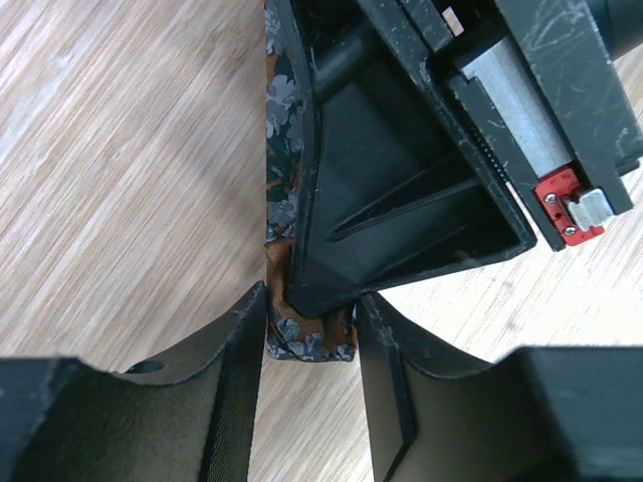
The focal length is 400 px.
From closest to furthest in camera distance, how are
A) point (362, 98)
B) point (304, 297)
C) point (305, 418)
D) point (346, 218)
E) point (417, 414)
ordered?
1. point (417, 414)
2. point (362, 98)
3. point (346, 218)
4. point (304, 297)
5. point (305, 418)

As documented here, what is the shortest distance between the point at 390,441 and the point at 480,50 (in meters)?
0.08

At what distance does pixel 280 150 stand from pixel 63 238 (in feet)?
0.29

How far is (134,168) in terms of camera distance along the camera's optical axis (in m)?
0.15

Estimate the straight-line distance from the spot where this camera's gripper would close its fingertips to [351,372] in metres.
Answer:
0.04

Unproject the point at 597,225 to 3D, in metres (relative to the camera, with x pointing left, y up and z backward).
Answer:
(-0.057, 0.004, -0.080)

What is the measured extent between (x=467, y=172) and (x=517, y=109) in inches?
0.82

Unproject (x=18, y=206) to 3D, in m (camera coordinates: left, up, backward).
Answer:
(0.111, 0.013, -0.143)

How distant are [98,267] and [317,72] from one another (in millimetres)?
115

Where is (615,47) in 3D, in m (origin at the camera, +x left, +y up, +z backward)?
(-0.056, 0.037, -0.075)

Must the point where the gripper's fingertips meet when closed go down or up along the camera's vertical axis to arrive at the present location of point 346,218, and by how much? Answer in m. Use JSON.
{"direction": "up", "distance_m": 0.025}

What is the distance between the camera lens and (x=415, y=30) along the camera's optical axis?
7.0 centimetres

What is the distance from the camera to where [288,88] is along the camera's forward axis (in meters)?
0.14

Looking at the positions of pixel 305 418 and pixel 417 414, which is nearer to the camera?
pixel 417 414

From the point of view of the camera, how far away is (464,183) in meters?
0.09

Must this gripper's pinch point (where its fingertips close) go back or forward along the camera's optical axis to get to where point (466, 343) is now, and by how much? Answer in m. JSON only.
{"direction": "forward", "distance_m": 0.020}

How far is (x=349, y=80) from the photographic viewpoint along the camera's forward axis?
86 mm

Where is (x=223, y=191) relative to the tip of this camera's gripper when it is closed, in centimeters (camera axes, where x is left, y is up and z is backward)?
(3.5, 3.8, -0.4)

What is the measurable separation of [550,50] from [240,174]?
114 mm

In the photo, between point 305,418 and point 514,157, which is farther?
point 305,418

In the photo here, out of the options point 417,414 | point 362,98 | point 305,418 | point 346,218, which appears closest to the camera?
point 417,414

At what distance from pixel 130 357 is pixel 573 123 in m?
0.16

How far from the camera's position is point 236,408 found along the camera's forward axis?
0.282 ft

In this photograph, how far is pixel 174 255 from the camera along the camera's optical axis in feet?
0.50

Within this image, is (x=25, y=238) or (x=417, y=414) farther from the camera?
(x=25, y=238)

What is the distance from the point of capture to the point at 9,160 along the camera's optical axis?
142 mm

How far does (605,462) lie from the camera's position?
29 millimetres
